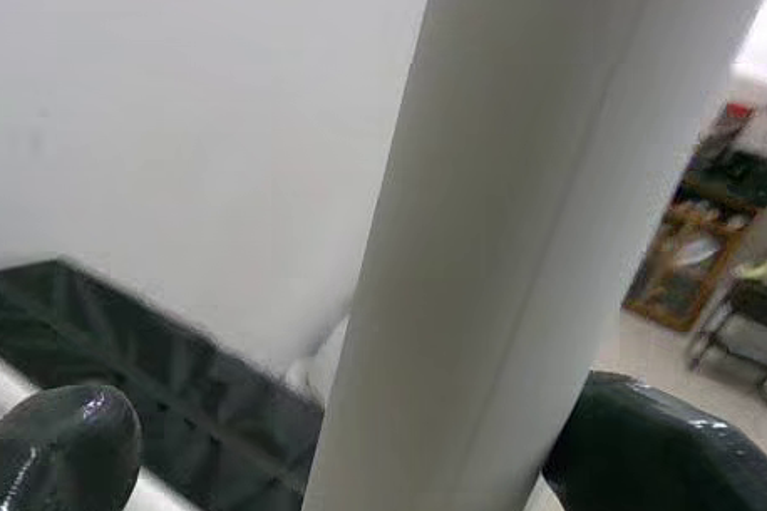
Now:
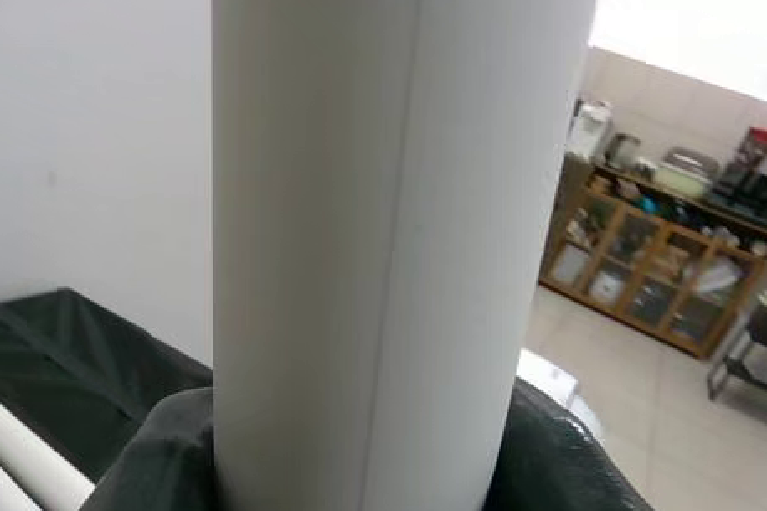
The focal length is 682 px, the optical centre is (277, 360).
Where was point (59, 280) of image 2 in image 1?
[51, 248]
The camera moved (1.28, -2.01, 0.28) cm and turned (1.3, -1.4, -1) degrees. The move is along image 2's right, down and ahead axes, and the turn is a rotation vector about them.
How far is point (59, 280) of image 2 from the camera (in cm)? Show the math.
Same point in image 1: (51, 248)
Lens distortion: small
Without the rotation = (51, 248) rotated by (-1.3, 1.4, 1) degrees = (72, 261)
Parallax in y = 261 - 280 = -19 px
Pixels from centre = 261 - 360 = -99 px
Depth = (focal length · move down - pixels from centre · move ahead) / parallax = (682 · (-2.01) - (-99) · 0.28) / (-19) = (-1370.82 - (-27.72)) / (-19) = -1343.1 / (-19) = 70.7 cm
